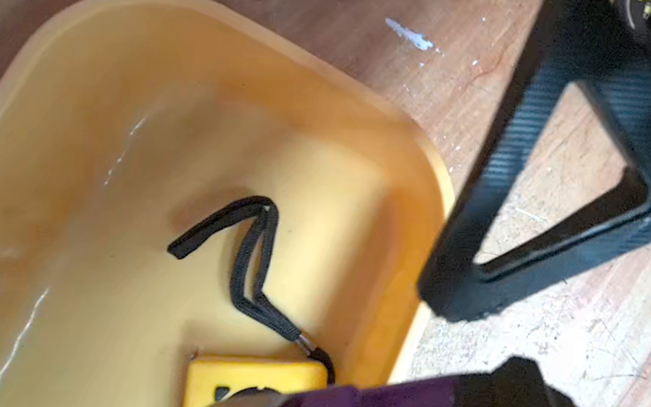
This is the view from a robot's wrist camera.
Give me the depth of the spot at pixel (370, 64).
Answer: 0.280 metres
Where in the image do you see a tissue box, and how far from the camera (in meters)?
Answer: not found
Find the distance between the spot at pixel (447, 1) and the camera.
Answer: 0.287 metres
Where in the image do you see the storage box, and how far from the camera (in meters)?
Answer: (237, 21), 0.216 metres
